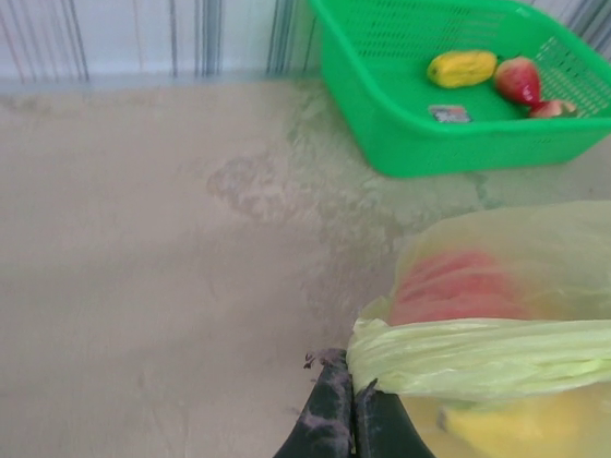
Q: The red fruit near (517, 83) — how wide is it in reality? Give it in cm.
A: 5.8
Q: the yellow fruit near (454, 68), width
Give it in cm.
A: 4.4
Q: The red fruit near (517, 83) is how far from the camera? Give it in cm.
A: 57.1
